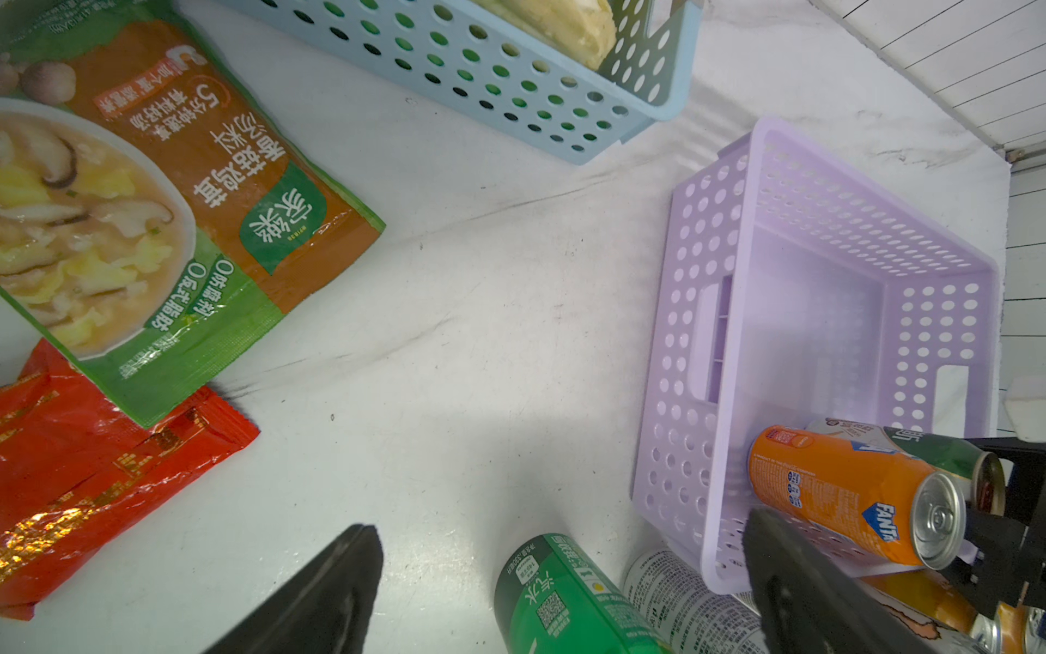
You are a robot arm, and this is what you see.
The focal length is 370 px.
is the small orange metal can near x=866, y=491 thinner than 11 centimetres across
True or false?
true
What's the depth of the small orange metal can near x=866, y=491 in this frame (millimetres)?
The small orange metal can near x=866, y=491 sits about 232 millimetres away.
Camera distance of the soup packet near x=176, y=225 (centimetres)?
15 centimetres, roughly.
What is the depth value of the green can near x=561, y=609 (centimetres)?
18 centimetres, roughly.
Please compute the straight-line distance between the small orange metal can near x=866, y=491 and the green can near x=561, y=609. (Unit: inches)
They're about 8 inches apart.
